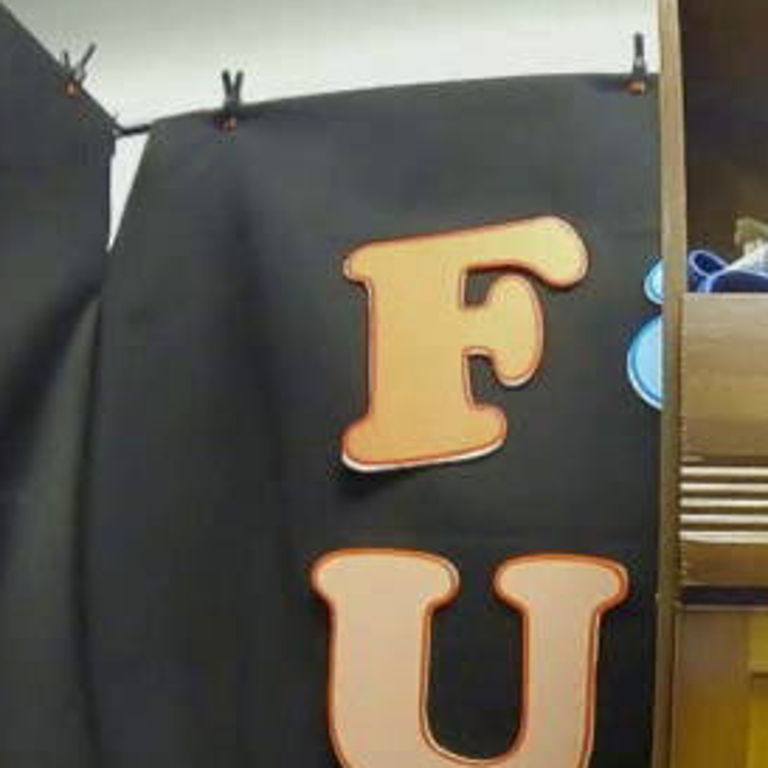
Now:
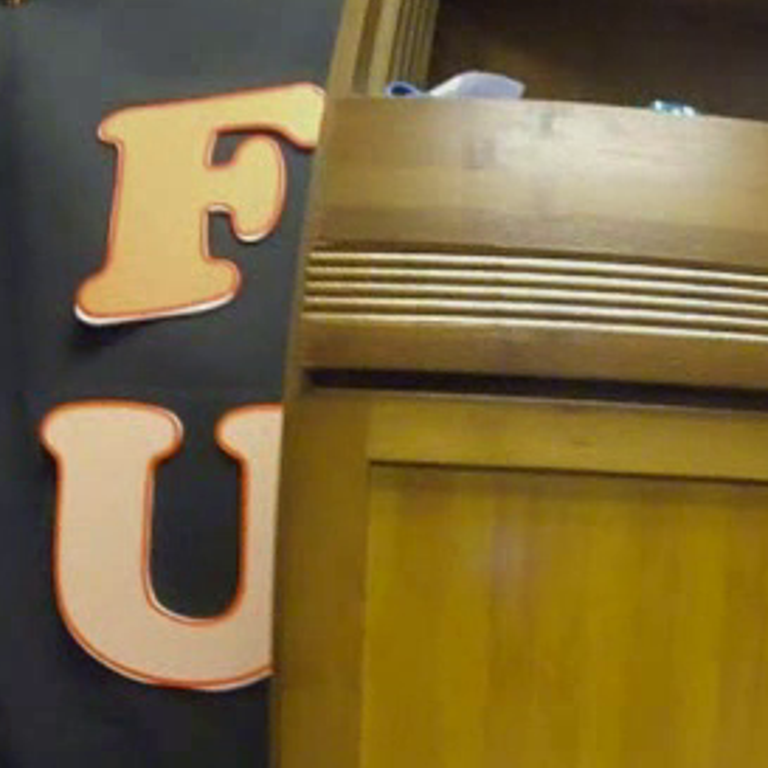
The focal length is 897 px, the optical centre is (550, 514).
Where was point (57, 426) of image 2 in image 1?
[328, 571]
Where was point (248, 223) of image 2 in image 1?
[510, 367]
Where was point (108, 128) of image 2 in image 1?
[354, 265]
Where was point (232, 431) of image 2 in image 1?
[511, 580]
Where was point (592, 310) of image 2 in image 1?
out of view
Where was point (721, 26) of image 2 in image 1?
out of view
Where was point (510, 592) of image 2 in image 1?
out of view
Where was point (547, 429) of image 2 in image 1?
out of view
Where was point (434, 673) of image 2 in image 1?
out of view
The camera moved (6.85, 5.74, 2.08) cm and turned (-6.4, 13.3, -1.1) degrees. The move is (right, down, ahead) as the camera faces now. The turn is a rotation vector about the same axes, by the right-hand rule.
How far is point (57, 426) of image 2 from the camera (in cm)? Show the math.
Same point in image 1: (328, 571)
Lens distortion: too large to triangulate
Depth by eye ≈ 81.5 cm
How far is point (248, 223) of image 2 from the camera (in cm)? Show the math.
Same point in image 1: (510, 367)
Lens distortion: too large to triangulate
Depth by eye ≈ 84.6 cm
